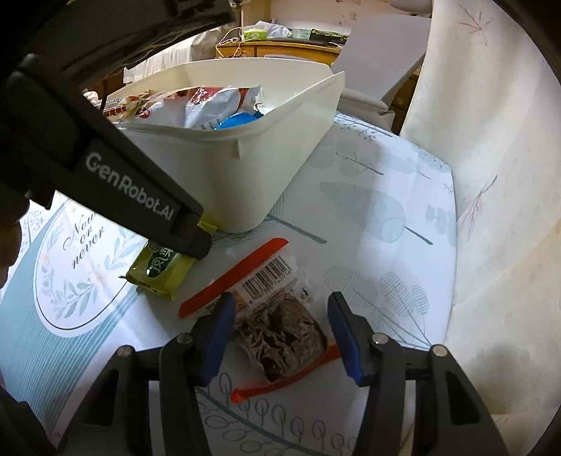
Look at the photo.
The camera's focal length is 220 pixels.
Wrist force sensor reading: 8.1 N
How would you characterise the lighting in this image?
Bright and fairly even.
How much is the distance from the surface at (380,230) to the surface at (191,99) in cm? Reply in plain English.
Measured in 3D, the distance from the surface at (380,230) to the surface at (191,99) is 18.6 centimetres.
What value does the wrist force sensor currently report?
The wrist force sensor reports 8.1 N.
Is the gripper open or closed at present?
The gripper is open.
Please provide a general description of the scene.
A gripper with dark fingers is positioned above a surface with a pale, leaf-patterned covering, on which a small red-edged packet and a green packet are lying. A cream bin holding several packaged items stands behind them. A grey chair and pale fabric are visible in the background.
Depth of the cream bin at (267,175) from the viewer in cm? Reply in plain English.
The range from the camera to the cream bin at (267,175) is 12.4 centimetres.
